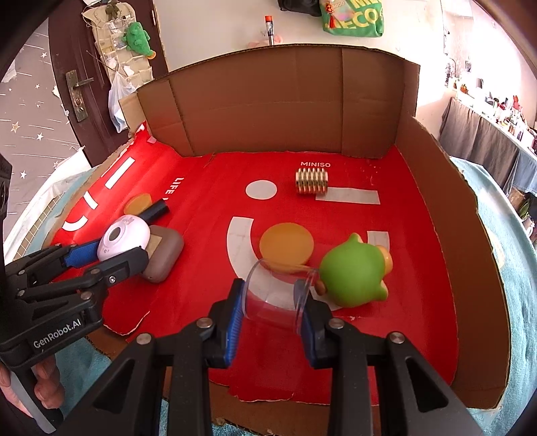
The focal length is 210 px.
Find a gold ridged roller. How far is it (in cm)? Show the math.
Position in the image: (311, 181)
Endpoints: (295, 181), (328, 181)
Size in pixels = 328 - 295 = 33 px
Real size ~ 3.1 cm
Depth = focal length * real size / size in pixels = 210 * 3.1 / 33 = 19.7 cm
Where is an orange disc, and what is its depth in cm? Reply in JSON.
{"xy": [286, 243], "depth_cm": 14.1}
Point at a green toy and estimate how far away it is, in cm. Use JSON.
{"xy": [355, 268], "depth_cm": 10.5}
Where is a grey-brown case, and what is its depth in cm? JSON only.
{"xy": [164, 255], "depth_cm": 14.5}
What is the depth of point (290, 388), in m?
0.09
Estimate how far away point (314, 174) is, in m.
0.18
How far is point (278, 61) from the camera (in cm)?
16.1
